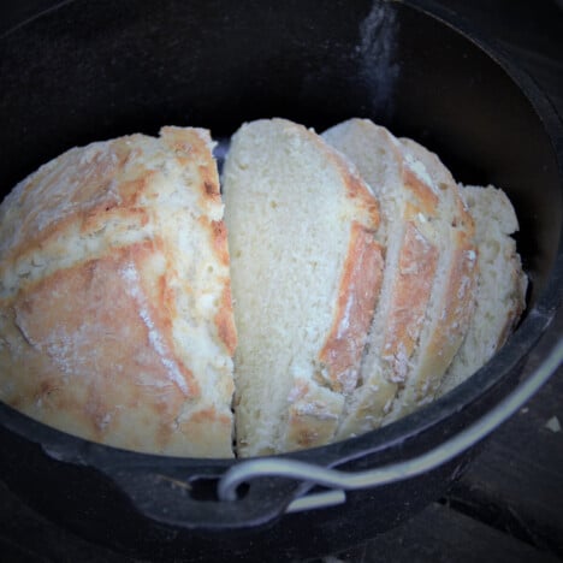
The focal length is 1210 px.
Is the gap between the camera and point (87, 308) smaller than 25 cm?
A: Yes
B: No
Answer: B
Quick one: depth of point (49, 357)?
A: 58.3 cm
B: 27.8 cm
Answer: A
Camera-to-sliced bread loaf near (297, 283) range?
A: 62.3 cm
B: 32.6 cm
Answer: A
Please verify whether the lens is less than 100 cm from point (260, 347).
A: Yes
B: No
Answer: A
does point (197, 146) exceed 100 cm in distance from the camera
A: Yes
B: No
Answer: B
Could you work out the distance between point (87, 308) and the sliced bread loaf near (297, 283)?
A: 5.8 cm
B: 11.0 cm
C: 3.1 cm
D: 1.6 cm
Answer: B
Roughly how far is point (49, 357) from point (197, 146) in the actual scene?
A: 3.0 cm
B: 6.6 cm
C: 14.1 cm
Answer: C
